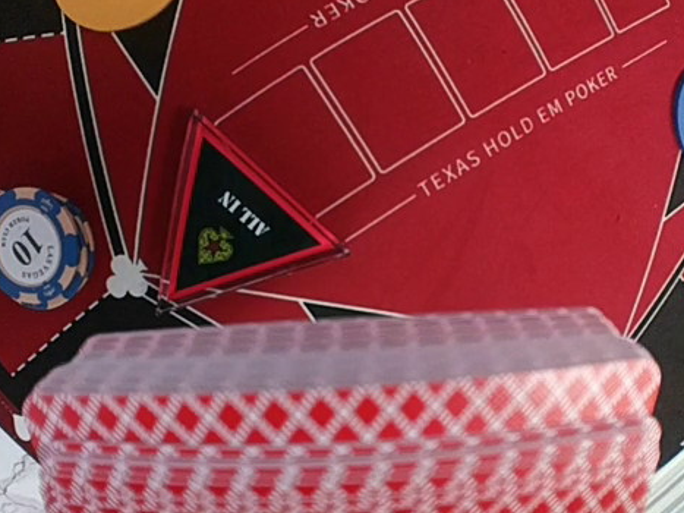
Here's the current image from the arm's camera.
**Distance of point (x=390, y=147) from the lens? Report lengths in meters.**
0.164 meters.

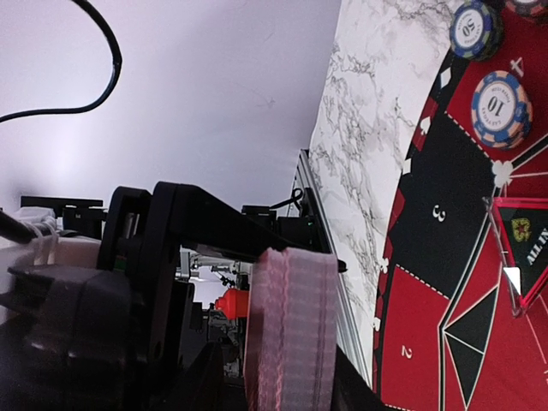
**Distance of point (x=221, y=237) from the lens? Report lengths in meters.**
0.110 meters.

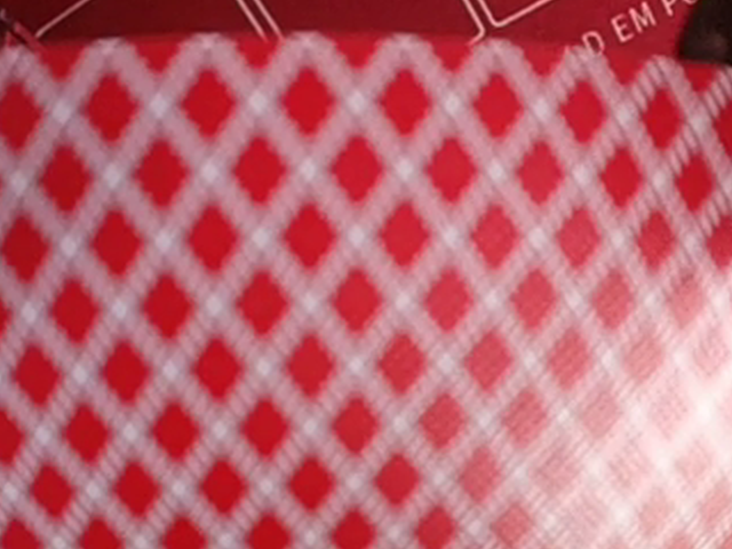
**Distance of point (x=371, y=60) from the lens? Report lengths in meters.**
0.033 meters.

